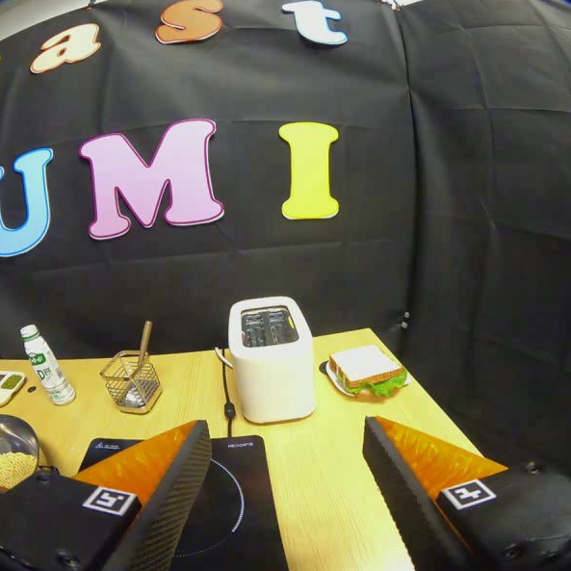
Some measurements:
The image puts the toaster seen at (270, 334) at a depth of 0.493 meters.
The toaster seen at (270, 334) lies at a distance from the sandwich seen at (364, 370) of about 0.184 meters.
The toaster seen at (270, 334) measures 0.118 meters across.
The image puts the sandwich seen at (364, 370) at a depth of 0.516 meters.
